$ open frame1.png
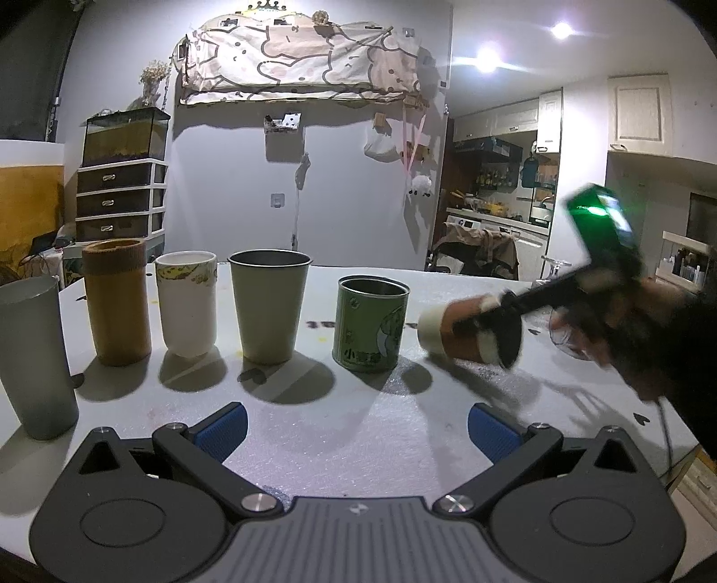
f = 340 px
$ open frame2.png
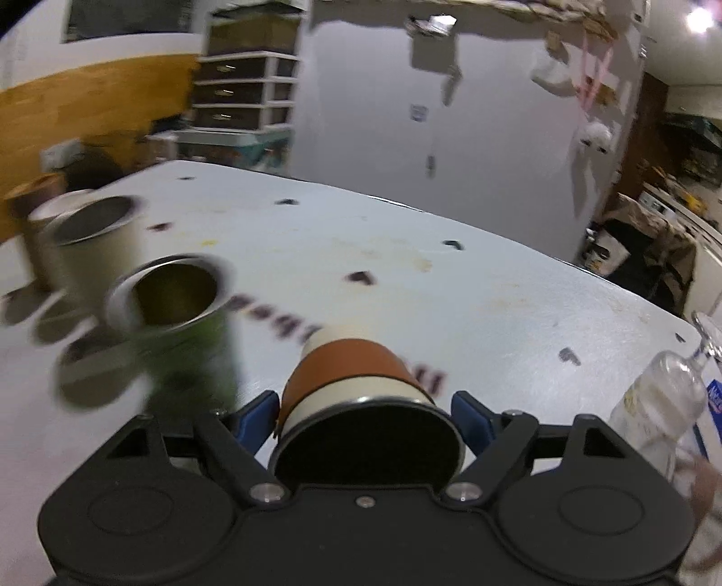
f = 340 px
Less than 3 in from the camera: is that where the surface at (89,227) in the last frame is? No
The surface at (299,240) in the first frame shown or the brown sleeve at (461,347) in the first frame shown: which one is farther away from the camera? The farther one is the surface at (299,240) in the first frame shown.
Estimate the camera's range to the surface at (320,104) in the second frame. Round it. Roughly 41 in.
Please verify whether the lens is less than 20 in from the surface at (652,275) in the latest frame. No
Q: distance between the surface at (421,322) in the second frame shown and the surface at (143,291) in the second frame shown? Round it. That's roughly 9 in.
